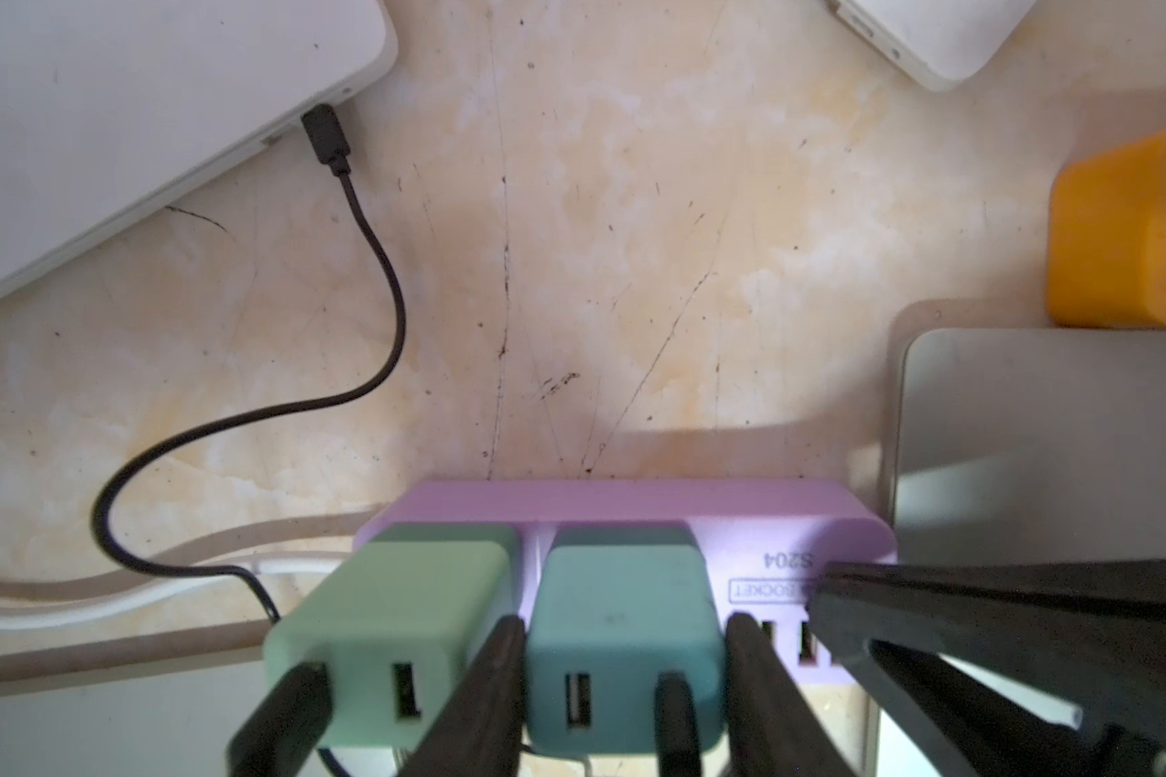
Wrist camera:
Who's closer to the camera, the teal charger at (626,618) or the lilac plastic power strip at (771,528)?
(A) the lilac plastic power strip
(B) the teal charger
(B)
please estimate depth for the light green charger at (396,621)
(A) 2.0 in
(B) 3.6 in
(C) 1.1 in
(B)
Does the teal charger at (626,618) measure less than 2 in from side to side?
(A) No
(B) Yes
(B)
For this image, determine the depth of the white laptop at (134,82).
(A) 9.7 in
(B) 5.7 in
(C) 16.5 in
(B)
